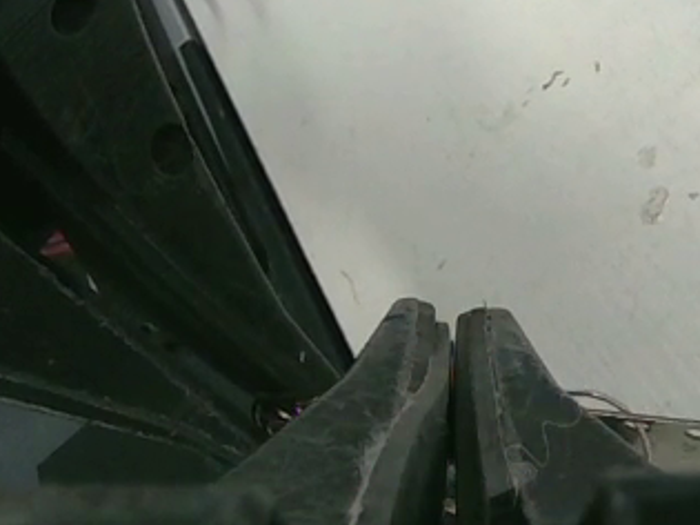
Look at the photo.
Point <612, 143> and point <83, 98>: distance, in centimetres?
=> ~19.6 cm
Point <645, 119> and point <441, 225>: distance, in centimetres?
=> ~7.7 cm
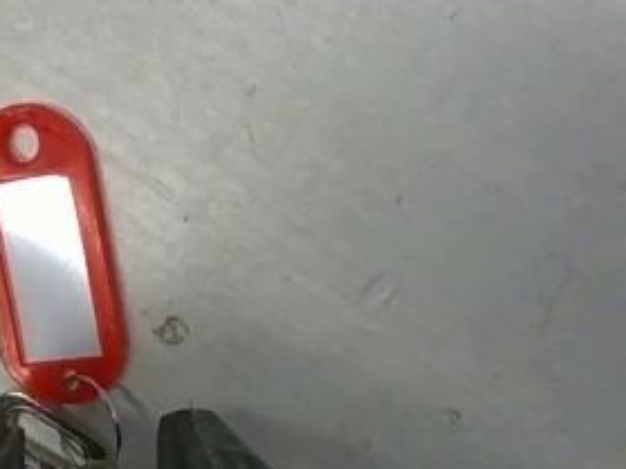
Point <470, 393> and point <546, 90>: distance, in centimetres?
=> ~4.3 cm
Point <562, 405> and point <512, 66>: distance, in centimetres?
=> ~4.7 cm
